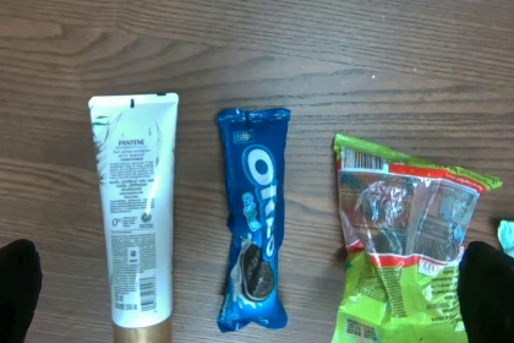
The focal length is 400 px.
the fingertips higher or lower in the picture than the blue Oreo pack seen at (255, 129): Lower
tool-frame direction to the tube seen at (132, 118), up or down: Down
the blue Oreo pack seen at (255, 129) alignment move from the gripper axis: Right by 0.010 meters, down by 0.076 meters
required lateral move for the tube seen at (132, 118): Left
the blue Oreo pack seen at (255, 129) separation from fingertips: 0.236 meters
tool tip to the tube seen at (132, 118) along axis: 0.237 meters
